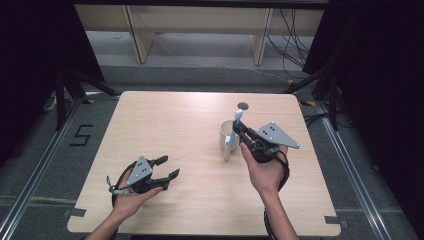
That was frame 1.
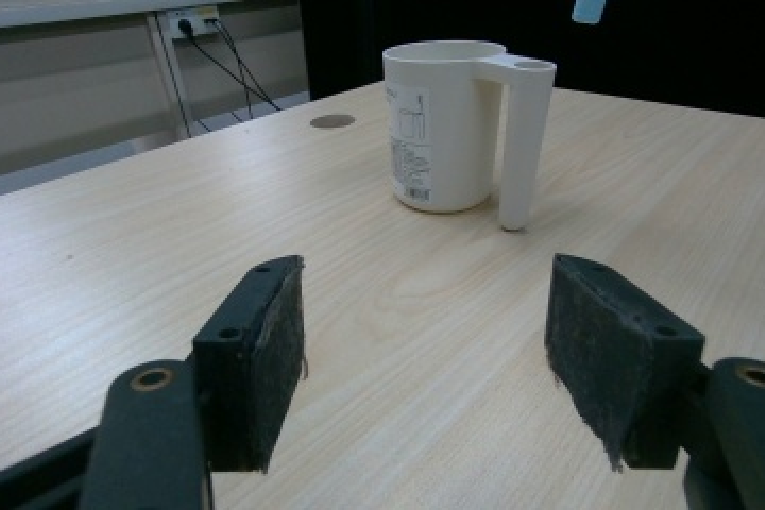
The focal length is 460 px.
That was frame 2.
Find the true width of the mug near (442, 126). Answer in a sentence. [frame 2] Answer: The estimated width of the mug near (442, 126) is 9.2 cm.
